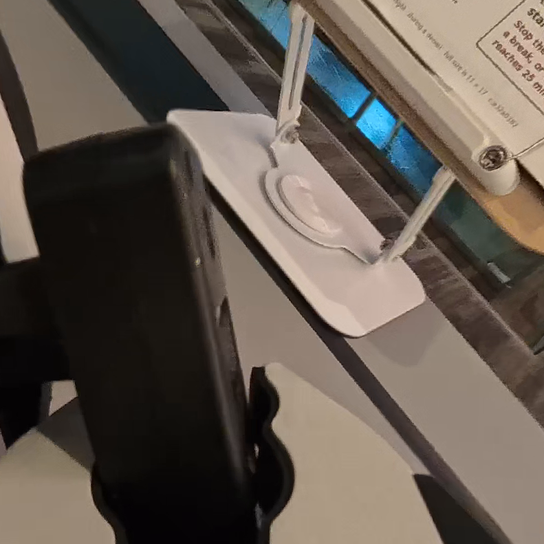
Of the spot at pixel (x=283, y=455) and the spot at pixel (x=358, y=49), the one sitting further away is the spot at pixel (x=358, y=49).
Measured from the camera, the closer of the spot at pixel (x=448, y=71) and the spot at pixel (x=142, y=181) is the spot at pixel (x=142, y=181).
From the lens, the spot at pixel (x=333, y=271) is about 445 mm away.
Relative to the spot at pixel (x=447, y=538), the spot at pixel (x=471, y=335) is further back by 2311 mm.
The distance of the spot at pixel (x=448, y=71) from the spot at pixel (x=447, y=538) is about 295 mm.
